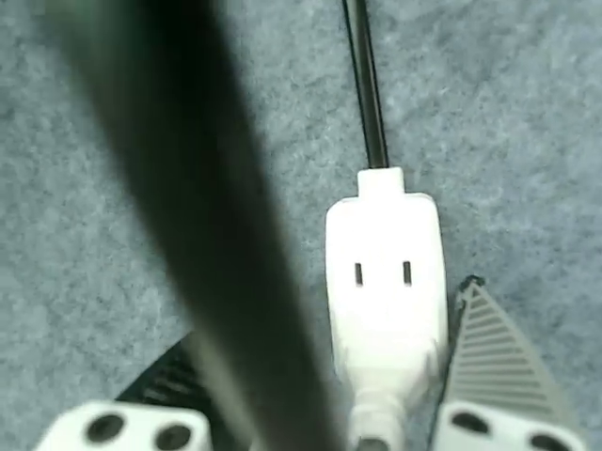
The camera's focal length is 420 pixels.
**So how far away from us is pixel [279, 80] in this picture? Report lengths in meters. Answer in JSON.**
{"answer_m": 0.111}

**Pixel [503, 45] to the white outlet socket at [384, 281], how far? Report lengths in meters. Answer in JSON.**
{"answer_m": 0.064}

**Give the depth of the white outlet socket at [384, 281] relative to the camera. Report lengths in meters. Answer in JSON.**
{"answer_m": 0.105}

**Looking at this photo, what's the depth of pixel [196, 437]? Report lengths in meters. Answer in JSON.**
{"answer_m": 0.071}

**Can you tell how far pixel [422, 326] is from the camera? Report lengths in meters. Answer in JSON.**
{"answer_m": 0.102}

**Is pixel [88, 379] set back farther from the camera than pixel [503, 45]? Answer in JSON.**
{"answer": true}

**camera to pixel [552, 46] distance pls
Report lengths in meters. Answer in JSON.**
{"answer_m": 0.103}

